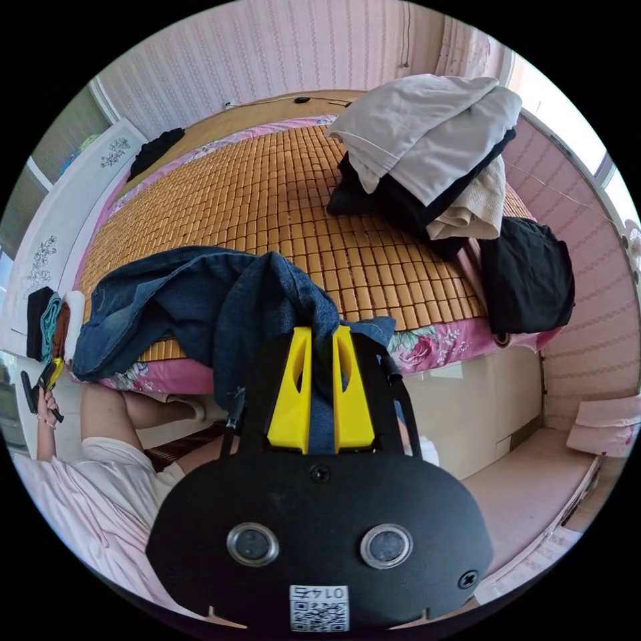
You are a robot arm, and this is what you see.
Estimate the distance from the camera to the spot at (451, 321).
30.4 cm
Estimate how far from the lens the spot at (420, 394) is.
81.1 cm
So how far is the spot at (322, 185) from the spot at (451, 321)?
43.5 cm
